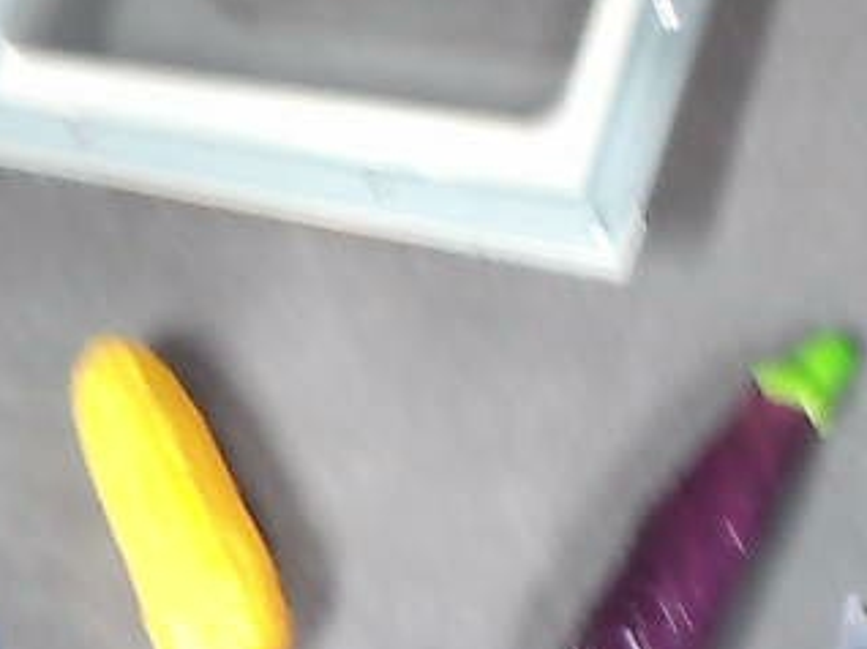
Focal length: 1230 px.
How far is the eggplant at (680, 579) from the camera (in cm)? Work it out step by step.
Actual size ≈ 3.3 cm
Opposite edges: (626, 554), (732, 604)
Apparent size = √((732 - 626)² + (604 - 554)²) = 117 px
Distance from the camera = focal length × actual size / apparent size = 1230 × 3.3 / 117 = 34.7 cm
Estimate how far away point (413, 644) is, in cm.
40.1
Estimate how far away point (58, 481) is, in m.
0.456
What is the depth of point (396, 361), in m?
0.425
